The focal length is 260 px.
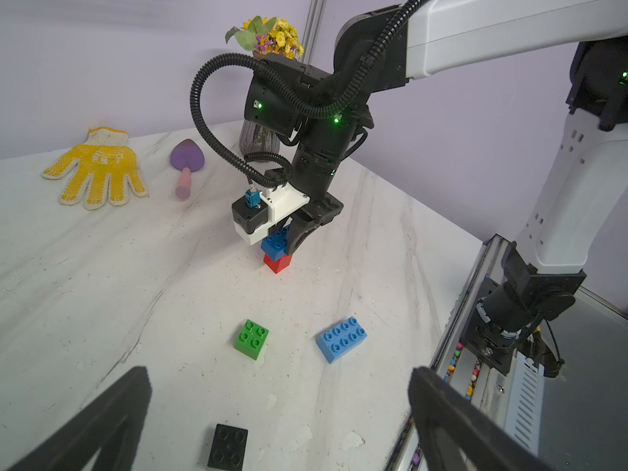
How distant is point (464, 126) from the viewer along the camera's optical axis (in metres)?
0.699

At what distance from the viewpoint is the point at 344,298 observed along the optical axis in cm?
43.9

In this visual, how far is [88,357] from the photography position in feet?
0.863

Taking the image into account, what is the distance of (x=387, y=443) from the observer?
0.314 m

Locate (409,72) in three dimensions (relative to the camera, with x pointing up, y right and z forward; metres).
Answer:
(0.149, 0.091, 0.268)

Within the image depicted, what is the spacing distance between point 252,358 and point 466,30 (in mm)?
385

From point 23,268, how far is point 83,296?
0.088 meters

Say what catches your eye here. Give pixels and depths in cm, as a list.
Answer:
- red brick [278,263]: 41.5 cm
- purple trowel [188,163]: 54.2 cm

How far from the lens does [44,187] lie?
1.278ft

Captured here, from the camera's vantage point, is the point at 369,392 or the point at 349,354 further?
the point at 349,354

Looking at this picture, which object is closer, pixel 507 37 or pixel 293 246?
pixel 507 37

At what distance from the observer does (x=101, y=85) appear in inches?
18.92

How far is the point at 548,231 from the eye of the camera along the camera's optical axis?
372mm

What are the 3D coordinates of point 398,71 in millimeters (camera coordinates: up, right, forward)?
(150, 81, 268)

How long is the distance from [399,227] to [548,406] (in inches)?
14.07

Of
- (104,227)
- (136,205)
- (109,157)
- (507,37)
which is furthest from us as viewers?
(109,157)

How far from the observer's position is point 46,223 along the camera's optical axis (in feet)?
1.142

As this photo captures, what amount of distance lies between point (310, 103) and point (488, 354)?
1.449 feet
